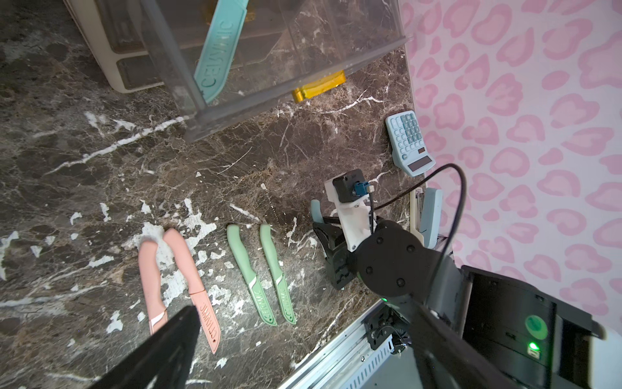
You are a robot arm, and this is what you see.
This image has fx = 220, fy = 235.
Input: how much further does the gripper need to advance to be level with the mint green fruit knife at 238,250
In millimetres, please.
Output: Estimated 184 millimetres.
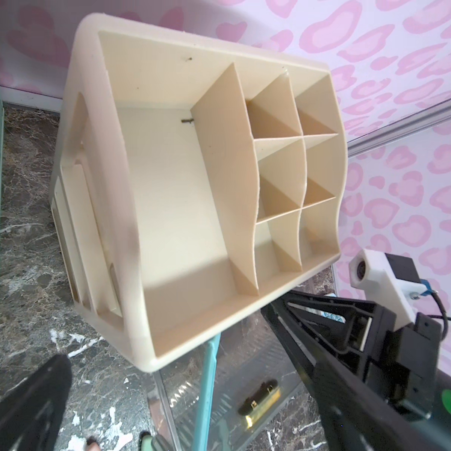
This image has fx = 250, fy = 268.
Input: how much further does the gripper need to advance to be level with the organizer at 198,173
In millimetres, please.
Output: Estimated 127 millimetres.
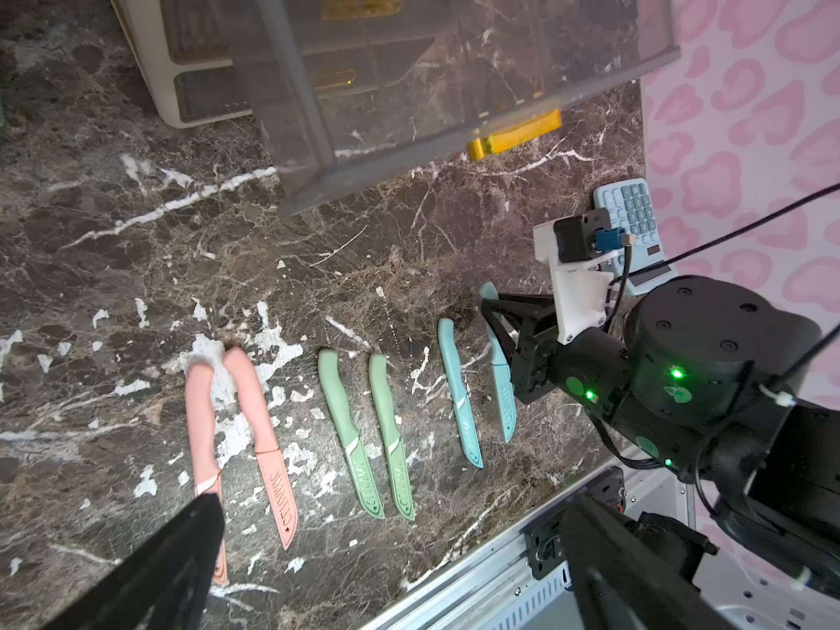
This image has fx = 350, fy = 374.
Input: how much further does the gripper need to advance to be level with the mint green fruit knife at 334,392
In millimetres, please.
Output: Estimated 188 millimetres.
